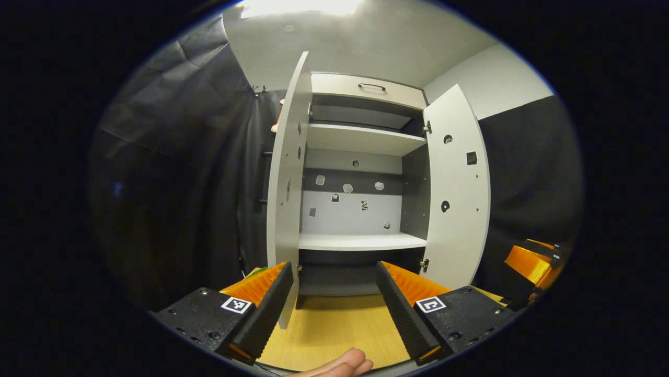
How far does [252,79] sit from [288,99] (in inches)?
81.02

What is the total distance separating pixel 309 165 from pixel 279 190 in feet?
1.716

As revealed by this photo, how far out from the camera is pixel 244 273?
2.755 ft

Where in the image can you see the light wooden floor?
(334, 324)

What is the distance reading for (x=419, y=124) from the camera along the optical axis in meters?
0.577

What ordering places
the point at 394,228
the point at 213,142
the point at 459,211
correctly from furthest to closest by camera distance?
1. the point at 394,228
2. the point at 213,142
3. the point at 459,211

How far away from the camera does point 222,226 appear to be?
2.263 feet

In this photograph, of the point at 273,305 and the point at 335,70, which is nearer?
the point at 273,305

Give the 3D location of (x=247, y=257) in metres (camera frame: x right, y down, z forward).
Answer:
(-0.529, 0.459, 0.845)

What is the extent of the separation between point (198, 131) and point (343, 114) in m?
0.624

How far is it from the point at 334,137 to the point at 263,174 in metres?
0.500

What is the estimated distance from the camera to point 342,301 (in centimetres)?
58.8

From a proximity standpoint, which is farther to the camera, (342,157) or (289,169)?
(342,157)

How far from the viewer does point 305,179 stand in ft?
2.518

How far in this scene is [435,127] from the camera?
465 millimetres

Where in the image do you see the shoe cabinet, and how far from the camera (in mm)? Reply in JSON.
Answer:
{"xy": [360, 173], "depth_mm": 781}

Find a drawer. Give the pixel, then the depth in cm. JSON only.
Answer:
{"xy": [366, 89], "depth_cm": 51.1}

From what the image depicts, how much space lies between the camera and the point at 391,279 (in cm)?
10.8

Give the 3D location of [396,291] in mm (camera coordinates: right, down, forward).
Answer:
(43, 79, 90)

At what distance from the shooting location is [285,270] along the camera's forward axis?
0.419 feet
